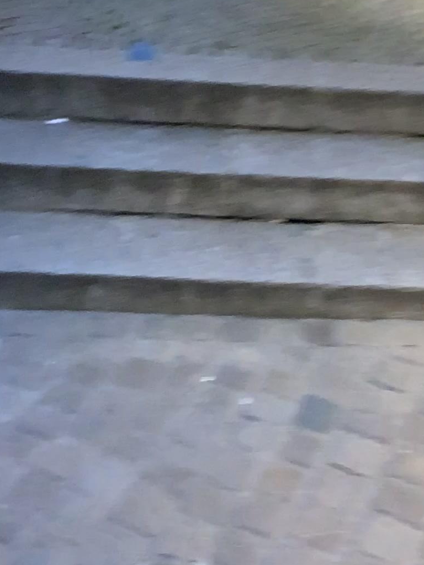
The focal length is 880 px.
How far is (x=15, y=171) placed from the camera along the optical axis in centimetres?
231

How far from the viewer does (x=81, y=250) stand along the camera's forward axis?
7.13 ft

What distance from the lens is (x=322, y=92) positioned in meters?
2.52

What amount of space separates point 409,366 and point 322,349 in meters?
0.20

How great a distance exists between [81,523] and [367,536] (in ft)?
1.65

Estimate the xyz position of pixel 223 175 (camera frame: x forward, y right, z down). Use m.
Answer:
(2.33, 0.03, -0.28)

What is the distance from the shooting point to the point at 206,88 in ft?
8.22

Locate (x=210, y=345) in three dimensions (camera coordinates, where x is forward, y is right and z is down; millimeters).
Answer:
(2072, -3, 144)

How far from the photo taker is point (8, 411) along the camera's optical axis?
185 cm

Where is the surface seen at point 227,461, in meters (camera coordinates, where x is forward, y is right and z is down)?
(1.75, 0.03, 0.34)

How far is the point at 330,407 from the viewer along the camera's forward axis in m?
1.90

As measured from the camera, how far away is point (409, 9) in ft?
10.4

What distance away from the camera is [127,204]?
7.61 ft

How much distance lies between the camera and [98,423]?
6.01 ft
